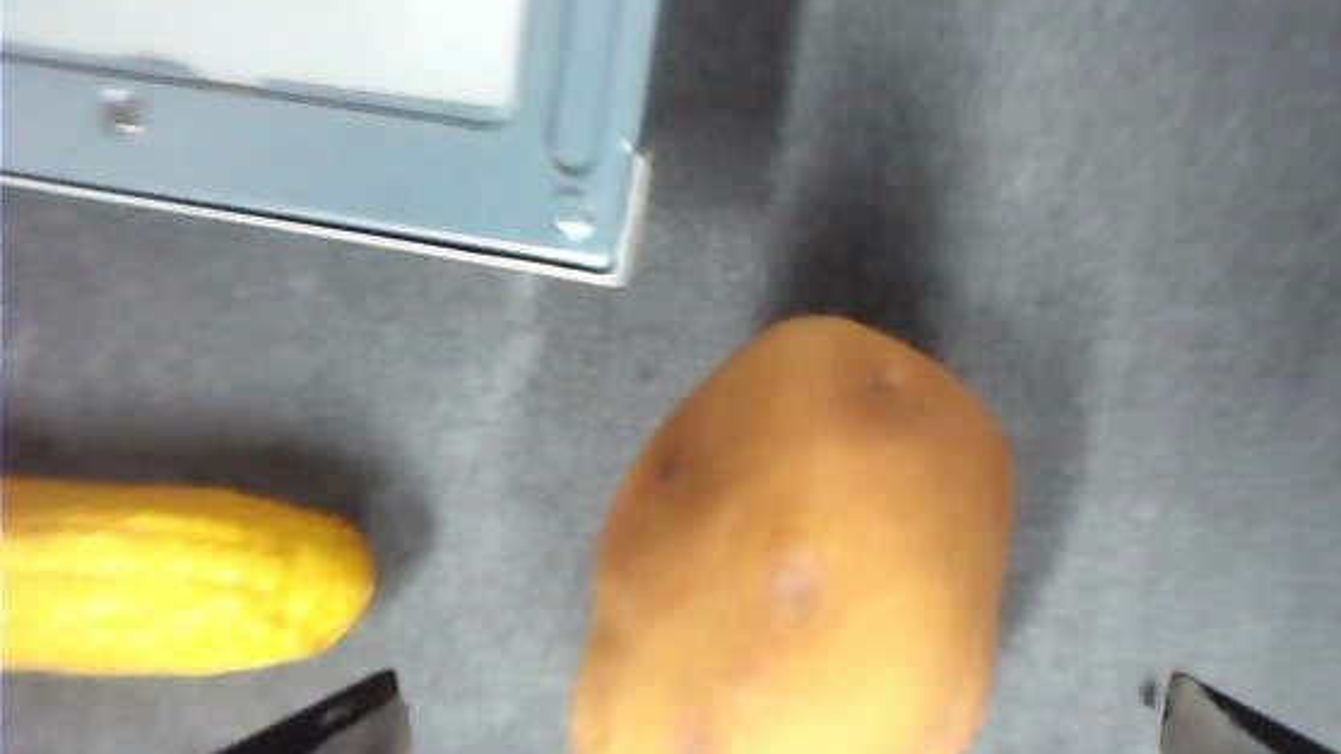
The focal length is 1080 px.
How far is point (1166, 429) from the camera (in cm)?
19.6
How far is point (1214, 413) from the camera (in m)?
0.19
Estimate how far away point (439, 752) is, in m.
0.23
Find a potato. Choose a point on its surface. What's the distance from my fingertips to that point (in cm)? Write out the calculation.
Where the fingertips would meet: at (788, 699), depth ≈ 13.4 cm
Potato: at (783, 685), depth ≈ 15.5 cm
Ahead = object depth - fingertip depth = 15.5 - 13.4 = 2.1 cm
Right of the fingertips ≈ -0.1 cm
Down from the fingertips ≈ 0.2 cm
Distance = √(ahead² + right² + down²) = √(2.1² + (-0.1)² + 0.2²) = 2.1 cm
